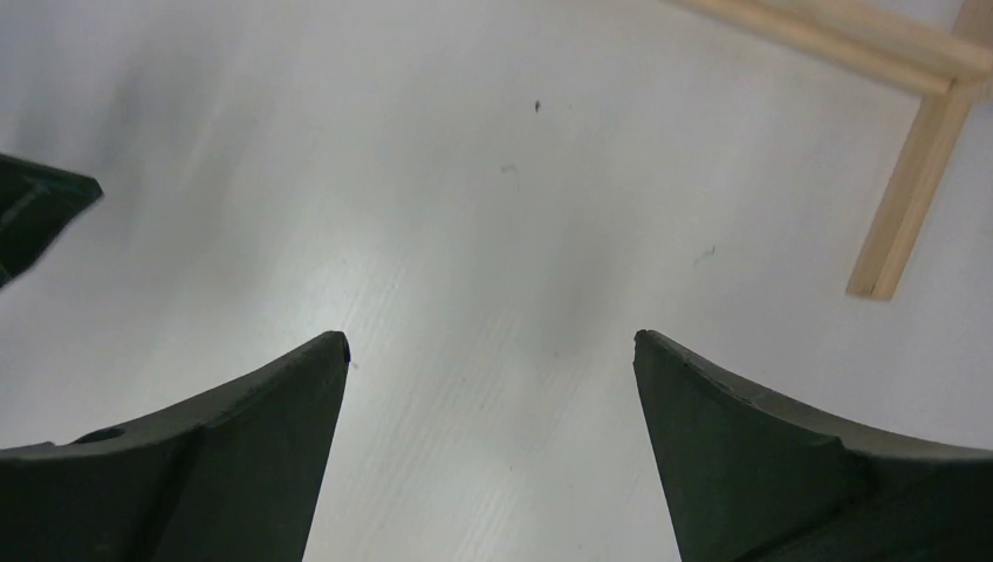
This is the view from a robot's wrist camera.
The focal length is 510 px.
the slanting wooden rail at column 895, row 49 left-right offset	Right: 23.3 cm
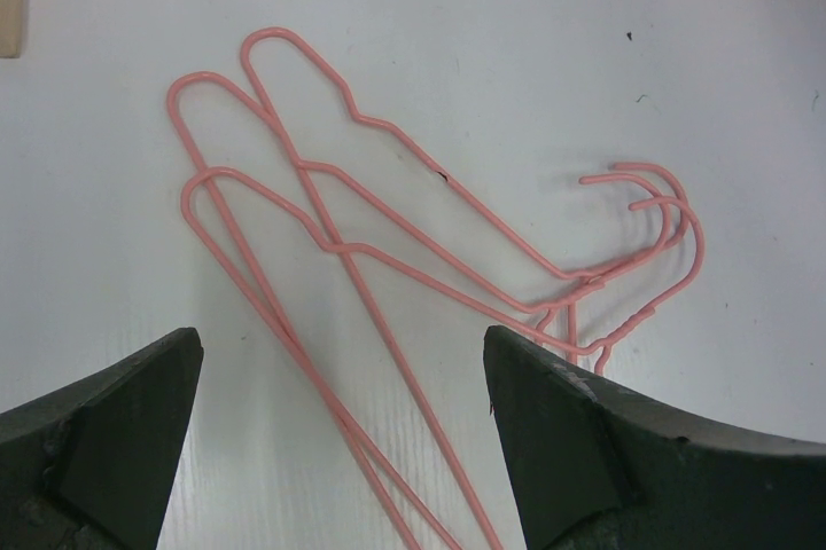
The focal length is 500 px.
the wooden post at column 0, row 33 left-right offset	Left: 15.7 cm
